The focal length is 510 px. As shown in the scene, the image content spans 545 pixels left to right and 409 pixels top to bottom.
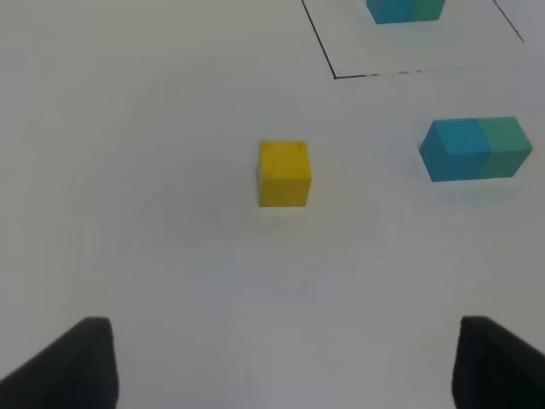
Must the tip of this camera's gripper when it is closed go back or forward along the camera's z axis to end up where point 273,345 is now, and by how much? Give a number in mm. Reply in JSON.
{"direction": "forward", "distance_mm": 246}

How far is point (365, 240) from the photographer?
42.9 centimetres

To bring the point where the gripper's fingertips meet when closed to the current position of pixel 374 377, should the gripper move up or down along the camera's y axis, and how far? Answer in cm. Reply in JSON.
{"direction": "down", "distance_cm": 8.8}

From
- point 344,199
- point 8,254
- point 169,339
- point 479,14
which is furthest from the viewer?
point 479,14

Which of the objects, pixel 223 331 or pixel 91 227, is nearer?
pixel 223 331

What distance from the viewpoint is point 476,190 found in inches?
18.52

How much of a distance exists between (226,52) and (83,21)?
0.534ft

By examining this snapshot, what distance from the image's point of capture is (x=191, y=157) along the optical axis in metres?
0.470

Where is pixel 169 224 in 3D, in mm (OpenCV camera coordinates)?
(-89, 14, 424)

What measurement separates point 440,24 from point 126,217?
0.435 m

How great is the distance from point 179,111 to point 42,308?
0.223 meters

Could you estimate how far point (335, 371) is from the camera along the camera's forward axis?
36.1cm

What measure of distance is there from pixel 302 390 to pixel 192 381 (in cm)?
7.5

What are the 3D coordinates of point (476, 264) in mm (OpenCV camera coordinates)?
(162, 46, 423)

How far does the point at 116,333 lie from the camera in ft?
1.199

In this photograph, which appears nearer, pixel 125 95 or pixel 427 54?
pixel 125 95

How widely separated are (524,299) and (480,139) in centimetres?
14.1

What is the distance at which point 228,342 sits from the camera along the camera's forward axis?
36.8 cm

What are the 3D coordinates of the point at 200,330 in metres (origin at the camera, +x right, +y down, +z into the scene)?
(-0.055, 0.088, 0.372)

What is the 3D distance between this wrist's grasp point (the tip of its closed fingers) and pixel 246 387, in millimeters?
245

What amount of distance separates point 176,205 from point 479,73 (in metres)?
0.364

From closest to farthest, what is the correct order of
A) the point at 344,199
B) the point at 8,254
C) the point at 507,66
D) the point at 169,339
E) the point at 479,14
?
the point at 169,339
the point at 8,254
the point at 344,199
the point at 507,66
the point at 479,14

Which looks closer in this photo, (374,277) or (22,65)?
(374,277)

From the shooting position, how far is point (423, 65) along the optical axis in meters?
0.571

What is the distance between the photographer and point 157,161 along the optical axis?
46.4 cm

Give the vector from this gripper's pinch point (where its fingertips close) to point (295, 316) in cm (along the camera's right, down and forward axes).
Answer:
(1.1, 5.1, 26.1)

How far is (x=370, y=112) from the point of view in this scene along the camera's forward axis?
52.2 cm
